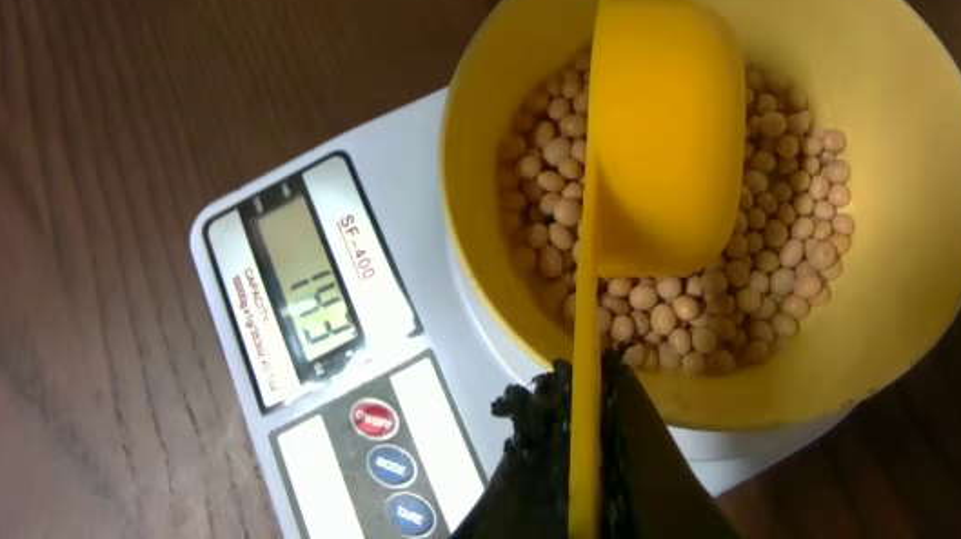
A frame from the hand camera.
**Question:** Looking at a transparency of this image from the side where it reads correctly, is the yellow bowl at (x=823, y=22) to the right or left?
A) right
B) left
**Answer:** A

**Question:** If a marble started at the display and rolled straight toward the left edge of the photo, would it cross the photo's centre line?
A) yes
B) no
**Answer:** B

